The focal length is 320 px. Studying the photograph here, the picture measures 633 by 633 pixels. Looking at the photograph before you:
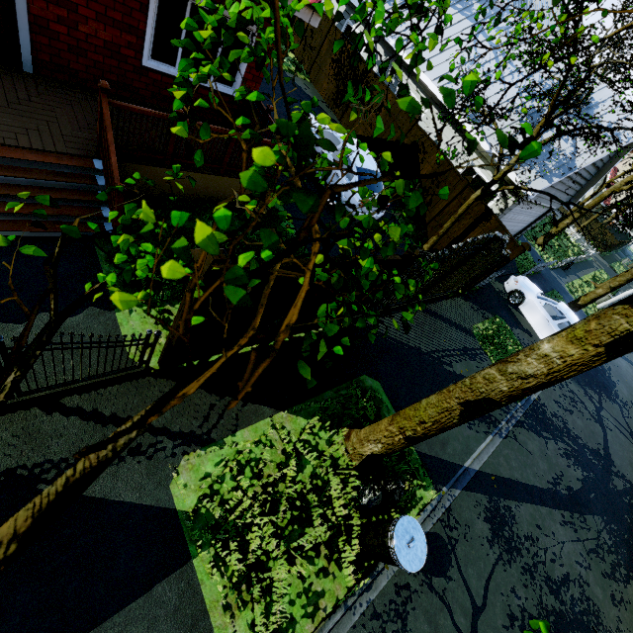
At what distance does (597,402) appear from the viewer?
44.7 ft

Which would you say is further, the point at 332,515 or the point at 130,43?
the point at 130,43

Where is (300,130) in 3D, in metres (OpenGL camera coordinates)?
(-0.03, 0.31, -0.53)

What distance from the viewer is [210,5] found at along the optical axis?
3.33ft

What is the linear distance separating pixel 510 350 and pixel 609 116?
906cm

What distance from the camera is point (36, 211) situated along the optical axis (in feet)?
3.64

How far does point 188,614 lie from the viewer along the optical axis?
362 centimetres

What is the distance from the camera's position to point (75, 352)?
4328 mm

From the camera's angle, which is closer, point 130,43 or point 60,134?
point 60,134

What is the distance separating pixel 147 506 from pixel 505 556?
7.06 metres

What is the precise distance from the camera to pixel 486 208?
10773 millimetres

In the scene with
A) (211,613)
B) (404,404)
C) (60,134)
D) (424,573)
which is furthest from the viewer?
(404,404)

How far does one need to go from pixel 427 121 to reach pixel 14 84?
1360cm

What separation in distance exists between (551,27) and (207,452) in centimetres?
804

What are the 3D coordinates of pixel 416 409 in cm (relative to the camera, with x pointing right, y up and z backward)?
(148, -138, -468)

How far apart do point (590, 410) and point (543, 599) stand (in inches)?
362

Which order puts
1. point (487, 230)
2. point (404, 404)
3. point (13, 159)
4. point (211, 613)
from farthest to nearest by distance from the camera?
point (487, 230) → point (404, 404) → point (13, 159) → point (211, 613)

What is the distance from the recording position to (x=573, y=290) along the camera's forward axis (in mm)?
21656

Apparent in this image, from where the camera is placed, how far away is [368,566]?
5027 millimetres

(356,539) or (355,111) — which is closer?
(355,111)

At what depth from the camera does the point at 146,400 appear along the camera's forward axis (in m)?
4.50

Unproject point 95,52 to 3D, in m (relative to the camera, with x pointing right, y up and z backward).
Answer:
(-3.93, 4.68, -5.62)

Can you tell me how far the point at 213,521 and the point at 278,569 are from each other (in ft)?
3.75
